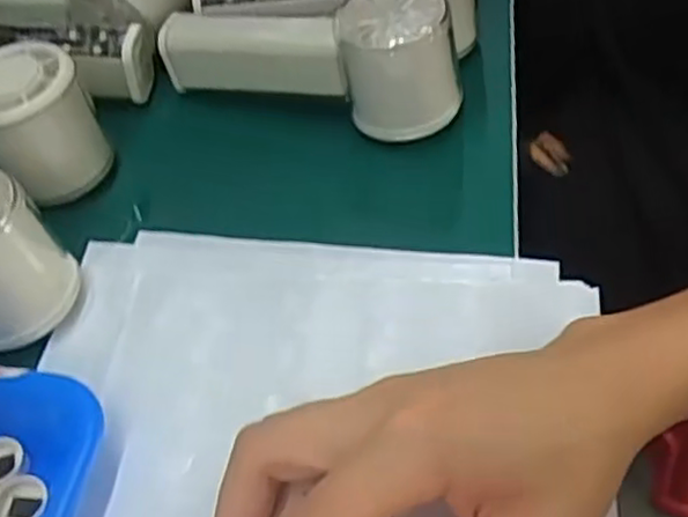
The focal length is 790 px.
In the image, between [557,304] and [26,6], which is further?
[26,6]

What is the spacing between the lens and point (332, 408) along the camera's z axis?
24.6 cm

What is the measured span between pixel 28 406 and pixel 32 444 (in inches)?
0.58

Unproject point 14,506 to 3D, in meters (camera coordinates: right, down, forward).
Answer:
(-0.122, 0.092, 0.295)

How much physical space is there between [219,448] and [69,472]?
5.4cm

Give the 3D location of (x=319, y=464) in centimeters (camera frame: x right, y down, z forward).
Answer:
(-0.7, 6.2, 23.7)

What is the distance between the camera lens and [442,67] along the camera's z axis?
1.230ft

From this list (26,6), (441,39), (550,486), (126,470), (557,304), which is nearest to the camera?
(550,486)

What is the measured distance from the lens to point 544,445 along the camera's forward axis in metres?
0.230

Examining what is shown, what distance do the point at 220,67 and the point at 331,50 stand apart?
0.064 metres

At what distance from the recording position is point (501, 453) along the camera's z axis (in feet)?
0.737

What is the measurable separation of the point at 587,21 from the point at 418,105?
0.995ft

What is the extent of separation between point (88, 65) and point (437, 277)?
0.216 meters

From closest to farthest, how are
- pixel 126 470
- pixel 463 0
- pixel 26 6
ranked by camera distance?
pixel 126 470, pixel 463 0, pixel 26 6

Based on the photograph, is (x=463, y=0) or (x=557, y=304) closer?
(x=557, y=304)

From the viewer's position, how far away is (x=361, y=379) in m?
0.318

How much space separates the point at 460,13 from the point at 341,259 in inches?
5.89

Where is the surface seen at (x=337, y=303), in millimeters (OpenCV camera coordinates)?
(-3, 19, 336)

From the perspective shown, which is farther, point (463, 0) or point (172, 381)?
point (463, 0)

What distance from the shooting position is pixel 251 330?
1.087 feet

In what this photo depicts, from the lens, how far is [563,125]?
0.605 metres

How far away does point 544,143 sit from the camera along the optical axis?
610 mm

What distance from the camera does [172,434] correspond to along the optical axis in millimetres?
305
